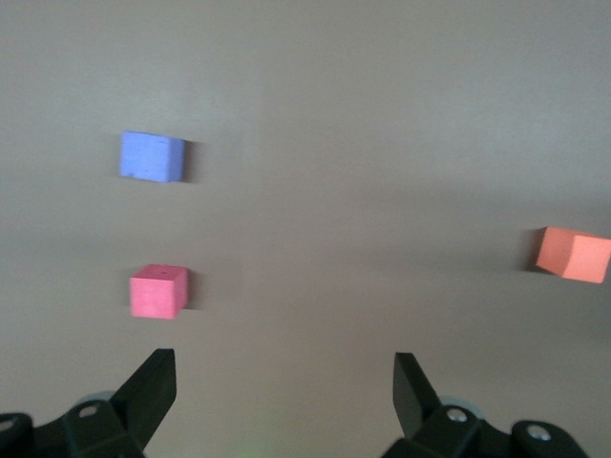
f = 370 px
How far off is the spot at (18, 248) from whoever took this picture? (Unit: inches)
It's about 22.2in away.
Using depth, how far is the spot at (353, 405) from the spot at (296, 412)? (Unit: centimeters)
Best guess: 9.9cm.
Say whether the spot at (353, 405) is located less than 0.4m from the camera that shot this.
no
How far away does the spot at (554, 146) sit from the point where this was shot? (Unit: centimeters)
About 53.5cm.
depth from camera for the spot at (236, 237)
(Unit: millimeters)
561mm from the camera.
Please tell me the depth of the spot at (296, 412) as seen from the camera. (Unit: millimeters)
Its depth is about 629mm.
